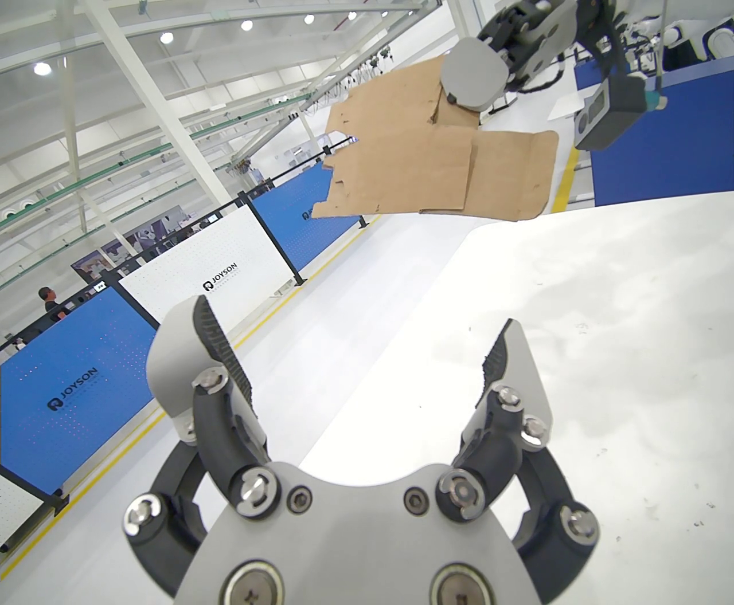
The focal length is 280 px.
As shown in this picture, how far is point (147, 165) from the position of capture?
14.271 feet

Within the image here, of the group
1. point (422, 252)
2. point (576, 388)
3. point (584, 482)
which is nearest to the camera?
point (584, 482)

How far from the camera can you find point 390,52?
18.326ft

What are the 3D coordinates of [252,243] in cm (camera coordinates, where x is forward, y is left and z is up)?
(291.4, 112.4, 70.9)

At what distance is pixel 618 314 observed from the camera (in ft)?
1.249

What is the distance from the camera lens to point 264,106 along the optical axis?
5.548m

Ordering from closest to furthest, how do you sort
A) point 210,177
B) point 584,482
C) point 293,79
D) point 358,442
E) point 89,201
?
point 584,482
point 358,442
point 210,177
point 89,201
point 293,79

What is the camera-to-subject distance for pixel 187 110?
180.79 inches

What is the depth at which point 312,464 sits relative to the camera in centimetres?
42.1

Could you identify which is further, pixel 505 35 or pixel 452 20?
pixel 452 20

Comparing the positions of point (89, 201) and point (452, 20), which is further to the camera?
point (452, 20)

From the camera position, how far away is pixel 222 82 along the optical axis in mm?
4747

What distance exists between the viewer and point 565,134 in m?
3.093

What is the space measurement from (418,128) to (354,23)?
799.2 cm

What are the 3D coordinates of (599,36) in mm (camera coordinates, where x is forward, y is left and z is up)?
(204, -210, 237)

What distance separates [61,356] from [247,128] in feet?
17.836

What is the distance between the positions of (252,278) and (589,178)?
3213 millimetres

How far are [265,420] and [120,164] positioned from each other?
508.0cm

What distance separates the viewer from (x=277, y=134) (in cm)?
567.6

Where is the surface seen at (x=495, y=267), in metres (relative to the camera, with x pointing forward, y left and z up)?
(0.610, -0.310, 0.096)

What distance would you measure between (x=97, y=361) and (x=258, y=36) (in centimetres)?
584.4

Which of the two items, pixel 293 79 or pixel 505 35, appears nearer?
pixel 505 35

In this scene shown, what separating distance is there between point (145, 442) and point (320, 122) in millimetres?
6506
